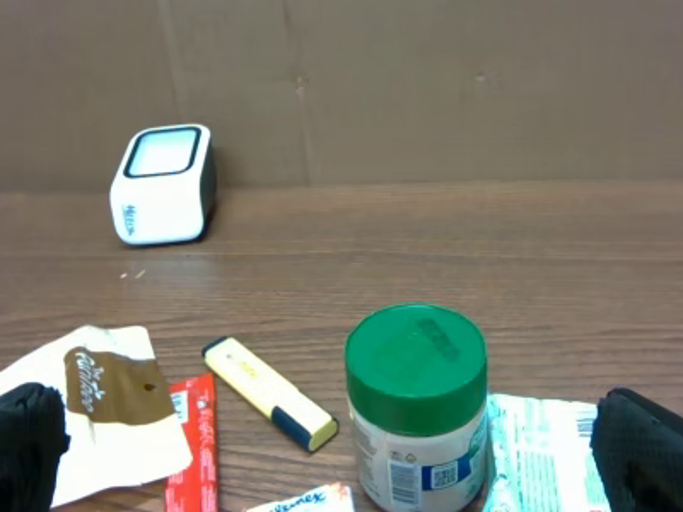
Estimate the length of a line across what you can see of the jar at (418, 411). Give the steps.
Physical size ≈ 5.8 cm
Opposite edges: (350, 411), (484, 411)
Size in pixels = 484 − 350 = 134 px
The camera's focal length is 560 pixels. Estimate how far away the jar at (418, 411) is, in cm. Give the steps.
Distance from the camera = focal length × physical size ÷ size in pixels = 560 × 5.8 ÷ 134 = 24.2 cm
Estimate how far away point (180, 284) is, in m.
0.486
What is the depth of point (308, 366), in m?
0.373
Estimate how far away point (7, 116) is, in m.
0.706
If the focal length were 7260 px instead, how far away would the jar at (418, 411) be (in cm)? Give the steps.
Distance from the camera = focal length × physical size ÷ size in pixels = 7260 × 5.8 ÷ 134 = 314.2 cm
